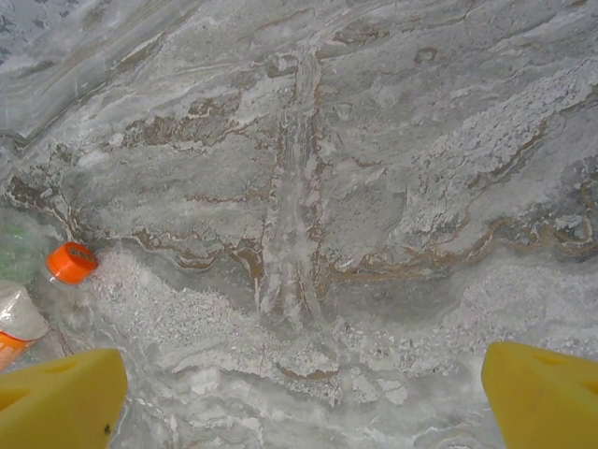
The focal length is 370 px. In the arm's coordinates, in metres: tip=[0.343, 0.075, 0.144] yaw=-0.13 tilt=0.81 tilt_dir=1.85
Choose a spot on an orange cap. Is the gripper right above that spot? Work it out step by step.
Orange cap: pixel (72, 263)
Spot straight below the gripper: (390, 344)
Error right in the picture: about -0.229 m
Error up in the picture: about 0.060 m
Picture right, in the arm's axes = (cos(yaw), sin(yaw)) = (cos(-0.13), sin(-0.13)) = (0.992, -0.130)
Picture up, in the arm's axes = (-sin(yaw), cos(yaw)) = (0.130, 0.992)
Move = error right * picture right + error up * picture up = -0.229 * (0.992, -0.130) + 0.060 * (0.130, 0.992) = (-0.219, 0.089) m
Goal = tip + move = (0.343, 0.075) + (-0.219, 0.089) = (0.124, 0.164) m
Distance to move = sqrt((-0.219)^2 + 0.089^2) = 0.236 m
Lined up (within 0.02 m)? 0.236 >= 0.02, so no
